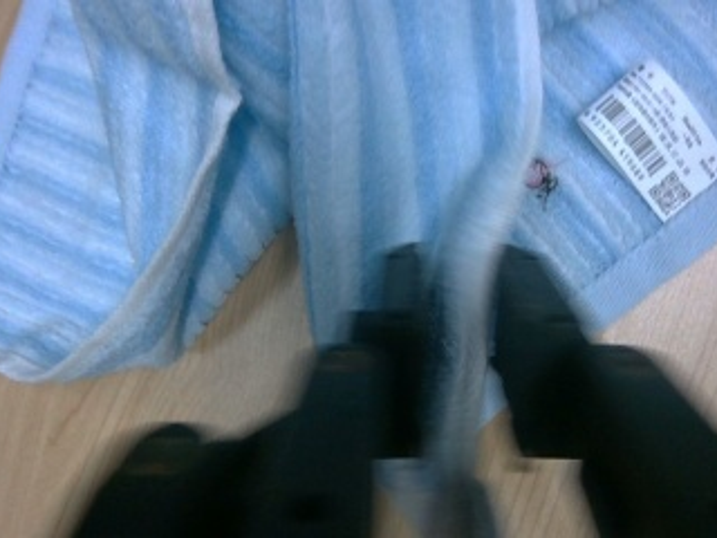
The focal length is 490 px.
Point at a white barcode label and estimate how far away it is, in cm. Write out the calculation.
Location: (655, 140)
Edges: (612, 88), (703, 190)
Apparent size = sqrt((703 - 612)^2 + (190 - 88)^2) = 137 px
True size ≈ 4.1 cm
Distance from the camera = focal length * true size / apparent size = 490 * 4.1 / 137 = 14.7 cm
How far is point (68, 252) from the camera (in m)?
0.178
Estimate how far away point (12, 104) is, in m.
0.180
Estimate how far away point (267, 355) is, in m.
0.170
